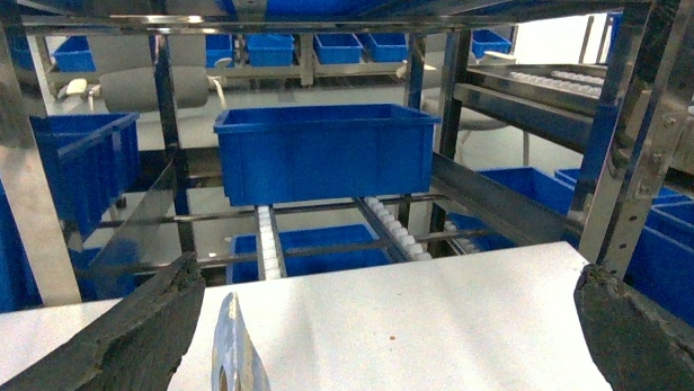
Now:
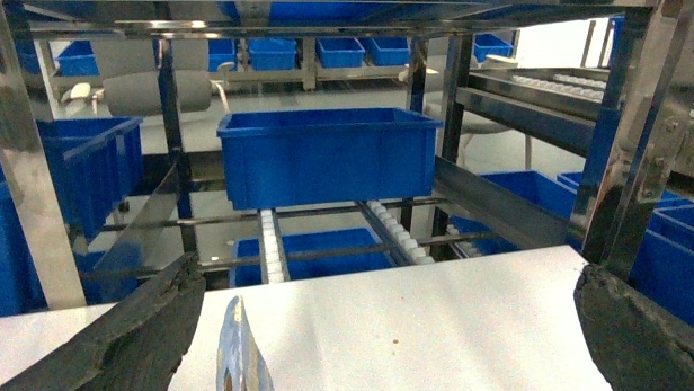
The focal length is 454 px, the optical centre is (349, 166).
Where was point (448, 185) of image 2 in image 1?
[446, 181]
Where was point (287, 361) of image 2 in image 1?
[283, 358]
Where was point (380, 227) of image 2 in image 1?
[377, 223]
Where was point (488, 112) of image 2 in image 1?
[486, 108]
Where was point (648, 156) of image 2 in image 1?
[646, 152]
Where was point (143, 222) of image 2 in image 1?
[140, 218]
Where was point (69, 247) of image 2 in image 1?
[64, 244]
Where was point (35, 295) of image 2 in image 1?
[30, 292]
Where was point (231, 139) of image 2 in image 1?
[228, 135]
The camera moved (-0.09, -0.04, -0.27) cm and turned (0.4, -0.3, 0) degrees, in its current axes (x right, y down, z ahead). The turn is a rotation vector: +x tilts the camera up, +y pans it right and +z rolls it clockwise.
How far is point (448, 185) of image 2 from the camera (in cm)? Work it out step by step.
Match in image 1: (446, 181)
Lens distortion: small
Corrected for the turn = (446, 181) rotated by (-0.4, 0.3, 0) degrees = (449, 184)
Parallax in x = 449 - 448 = 1 px, too small to triangulate
Estimated depth ≈ 105.3 cm
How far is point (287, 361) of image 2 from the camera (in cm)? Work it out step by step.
Match in image 1: (283, 358)
Lens distortion: small
Corrected for the turn = (283, 358) rotated by (-0.4, 0.3, 0) degrees = (285, 362)
Parallax in x = 285 - 287 = -2 px, too small to triangulate
Estimated depth ≈ 43.0 cm
